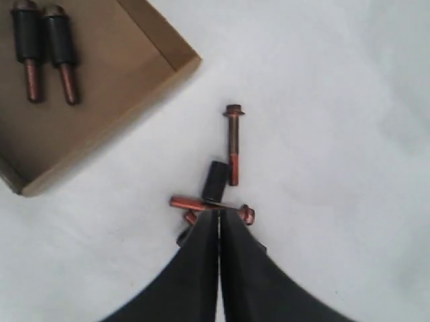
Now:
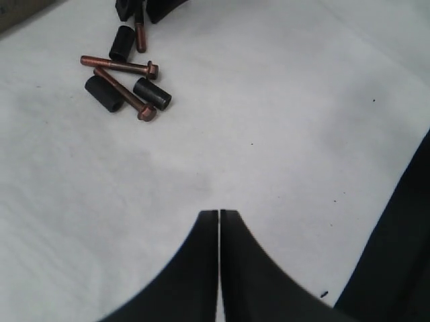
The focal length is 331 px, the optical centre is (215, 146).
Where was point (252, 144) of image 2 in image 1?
[336, 297]
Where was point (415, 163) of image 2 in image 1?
out of view
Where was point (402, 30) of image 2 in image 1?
out of view
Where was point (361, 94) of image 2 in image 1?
out of view
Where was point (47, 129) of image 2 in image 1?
hidden
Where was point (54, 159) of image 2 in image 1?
out of view
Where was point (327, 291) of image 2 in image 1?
out of view
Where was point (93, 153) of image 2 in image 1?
out of view
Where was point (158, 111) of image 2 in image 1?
hidden
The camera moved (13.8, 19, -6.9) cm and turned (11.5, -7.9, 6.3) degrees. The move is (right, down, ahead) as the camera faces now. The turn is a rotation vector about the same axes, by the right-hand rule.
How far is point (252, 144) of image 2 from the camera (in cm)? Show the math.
Match in image 1: (336, 297)
Lens distortion: small
With the camera's turn undone = (336, 297) rotated by (-11.5, 7.9, -6.3) degrees = (434, 381)
Disparity in y = 381 - 144 = 237 px
Pixels from centre = 381 - 146 = 235 px
Depth = (focal length * move down - pixels from centre * move ahead) / disparity = (331 * 19 - 235 * (-6.9)) / 237 = (6289 - (-1621.5)) / 237 = 7910.5 / 237 = 33.4 cm
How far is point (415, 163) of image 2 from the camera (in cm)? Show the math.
Match in image 1: out of view, so can't triangulate
Depth by eye ~ 36.2 cm
